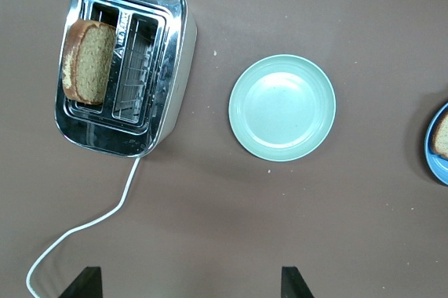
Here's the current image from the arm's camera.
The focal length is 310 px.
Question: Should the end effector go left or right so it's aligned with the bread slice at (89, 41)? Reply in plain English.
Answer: To grasp the bread slice at (89, 41), the jaws have to slide left.

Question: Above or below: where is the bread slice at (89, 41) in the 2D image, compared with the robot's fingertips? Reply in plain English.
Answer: In the 2D image, the bread slice at (89, 41) is above the robot's fingertips.

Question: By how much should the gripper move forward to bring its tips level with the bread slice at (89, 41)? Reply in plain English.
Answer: The axial distance from the jaws to the bread slice at (89, 41) is 22.1 cm.

